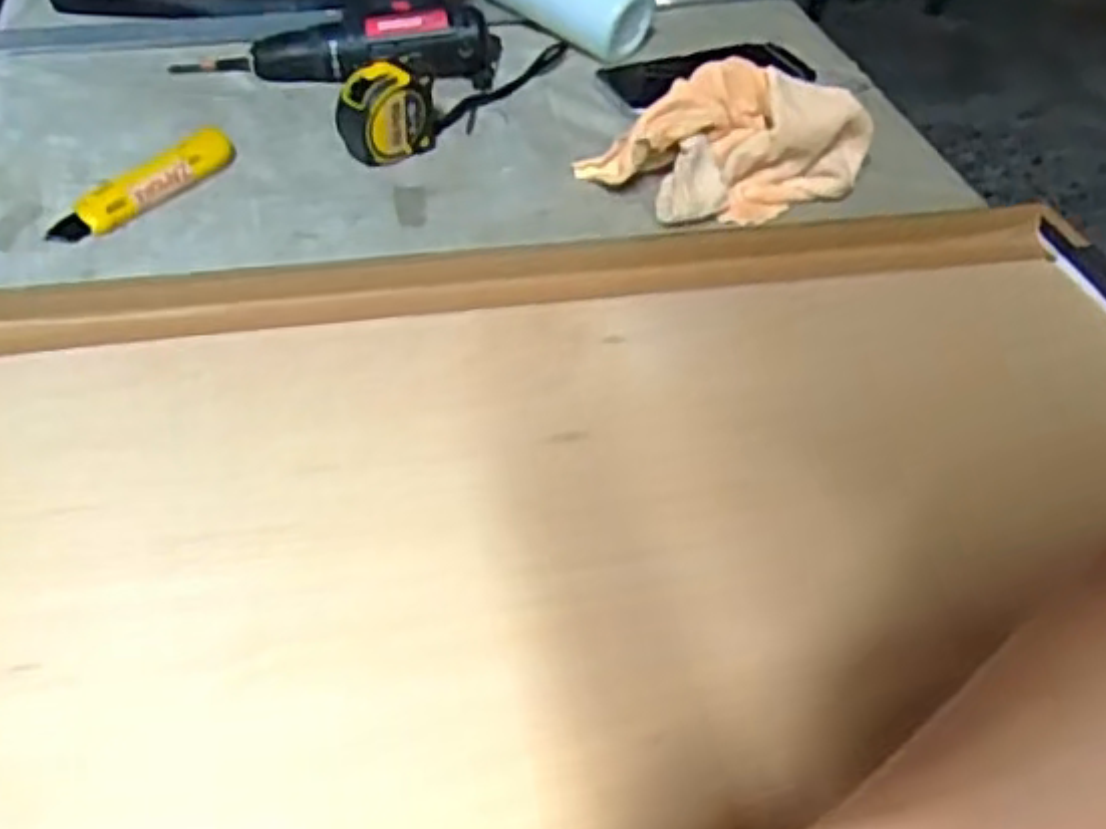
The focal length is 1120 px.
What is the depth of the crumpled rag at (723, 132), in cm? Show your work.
Endpoints: (572, 165), (860, 173)
Physical span ≈ 19.8 cm
Span in the image = √((860 − 572)² + (173 − 165)²) = 288 px
Distance from the camera = focal length × physical span / span in the image = 1120 × 19.8 / 288 = 77.0 cm
